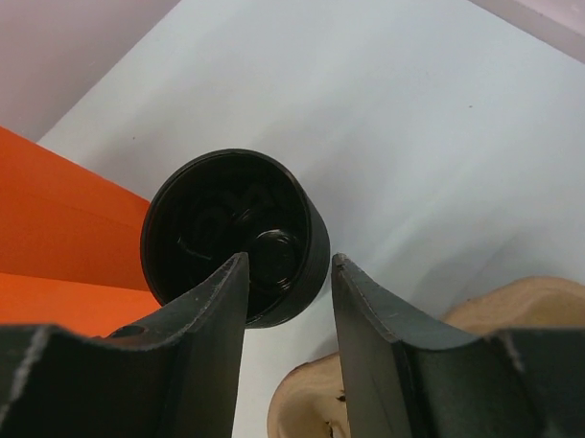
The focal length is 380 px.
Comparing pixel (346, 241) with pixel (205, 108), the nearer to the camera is pixel (346, 241).
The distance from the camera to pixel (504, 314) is 0.216 metres.
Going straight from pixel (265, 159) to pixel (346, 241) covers 0.145 metres.
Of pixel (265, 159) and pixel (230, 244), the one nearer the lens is pixel (265, 159).
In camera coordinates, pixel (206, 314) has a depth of 0.087 metres.
